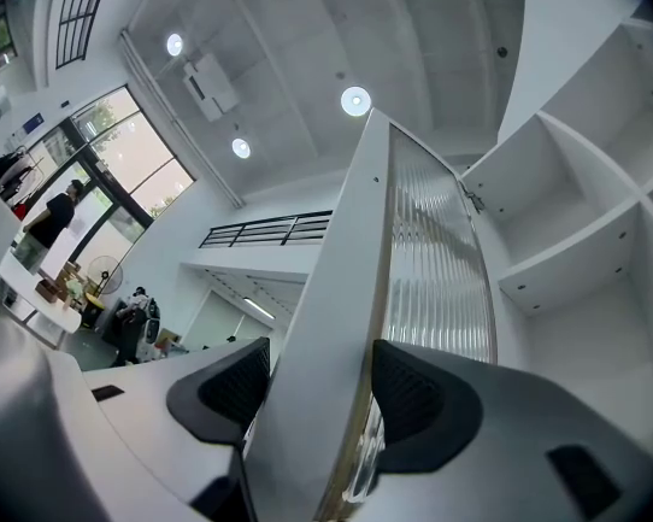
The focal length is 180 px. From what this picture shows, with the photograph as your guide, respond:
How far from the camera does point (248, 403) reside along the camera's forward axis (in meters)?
0.068

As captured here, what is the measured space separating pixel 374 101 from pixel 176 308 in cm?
647.3

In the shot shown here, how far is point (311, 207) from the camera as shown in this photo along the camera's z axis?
3394 millimetres

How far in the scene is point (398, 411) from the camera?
69 millimetres

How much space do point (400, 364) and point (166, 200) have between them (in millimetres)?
5769

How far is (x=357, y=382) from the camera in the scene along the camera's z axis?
0.321 ft

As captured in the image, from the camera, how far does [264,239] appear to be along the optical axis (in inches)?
128.19

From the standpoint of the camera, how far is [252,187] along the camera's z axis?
192.85 inches

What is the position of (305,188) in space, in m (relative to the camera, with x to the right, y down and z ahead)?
(-0.489, -1.674, 4.008)

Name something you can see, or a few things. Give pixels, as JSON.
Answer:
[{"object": "cabinet door", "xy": [430, 262]}]

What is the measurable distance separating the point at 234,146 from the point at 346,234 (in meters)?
5.315

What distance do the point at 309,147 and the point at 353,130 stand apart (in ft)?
3.785

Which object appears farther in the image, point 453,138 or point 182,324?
point 182,324

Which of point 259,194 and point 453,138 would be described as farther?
point 259,194

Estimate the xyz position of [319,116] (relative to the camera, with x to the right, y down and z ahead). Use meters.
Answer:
(-0.140, -3.186, 3.343)

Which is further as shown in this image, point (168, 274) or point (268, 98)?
point (168, 274)

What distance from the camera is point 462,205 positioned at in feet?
0.773

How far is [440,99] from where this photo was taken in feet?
8.285
